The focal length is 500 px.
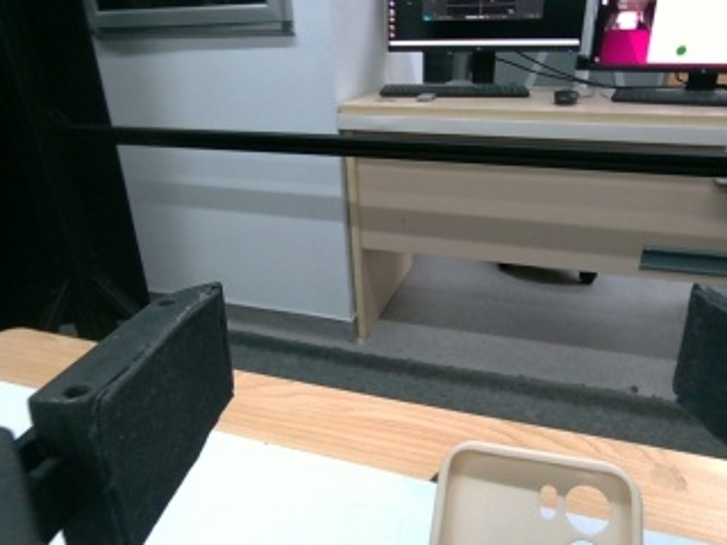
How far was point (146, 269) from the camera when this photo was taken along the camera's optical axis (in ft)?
6.010

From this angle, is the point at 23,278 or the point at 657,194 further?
the point at 23,278

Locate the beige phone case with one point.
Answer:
(539, 498)

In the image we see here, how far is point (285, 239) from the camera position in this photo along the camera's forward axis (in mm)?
1553

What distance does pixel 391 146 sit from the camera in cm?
99.7

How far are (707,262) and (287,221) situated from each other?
3.762 ft

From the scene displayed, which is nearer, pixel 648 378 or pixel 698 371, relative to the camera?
pixel 698 371

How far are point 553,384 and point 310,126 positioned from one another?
988mm

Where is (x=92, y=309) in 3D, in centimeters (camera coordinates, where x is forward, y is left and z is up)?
(149.4, 77.8, -10.8)

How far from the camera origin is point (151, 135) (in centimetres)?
120.8

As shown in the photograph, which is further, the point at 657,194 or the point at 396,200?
the point at 396,200

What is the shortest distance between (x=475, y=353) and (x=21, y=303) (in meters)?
1.323

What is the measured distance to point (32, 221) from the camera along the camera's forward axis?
1.442m

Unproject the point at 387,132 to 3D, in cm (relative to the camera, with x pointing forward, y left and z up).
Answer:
(126.1, -6.4, 35.8)

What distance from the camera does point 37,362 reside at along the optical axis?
20.71 inches

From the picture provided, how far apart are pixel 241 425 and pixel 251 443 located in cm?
5.3

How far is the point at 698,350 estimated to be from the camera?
0.081 meters

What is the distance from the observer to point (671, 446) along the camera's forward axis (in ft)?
3.727
